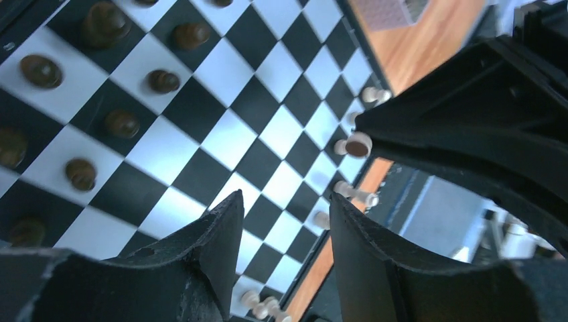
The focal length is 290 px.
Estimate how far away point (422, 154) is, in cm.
15.8
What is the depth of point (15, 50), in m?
0.141
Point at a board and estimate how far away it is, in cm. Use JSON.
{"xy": [241, 132], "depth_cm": 23.2}
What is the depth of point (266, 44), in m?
0.227
